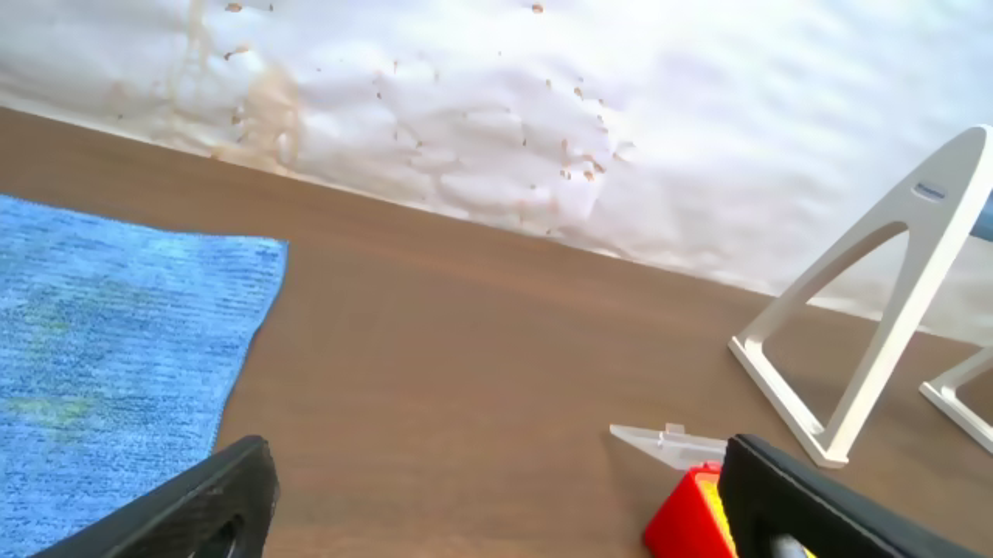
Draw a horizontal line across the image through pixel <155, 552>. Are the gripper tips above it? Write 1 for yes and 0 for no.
1
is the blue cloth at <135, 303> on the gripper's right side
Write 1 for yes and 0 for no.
0
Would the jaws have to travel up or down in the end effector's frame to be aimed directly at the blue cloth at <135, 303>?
down
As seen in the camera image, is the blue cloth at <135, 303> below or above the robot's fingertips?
above
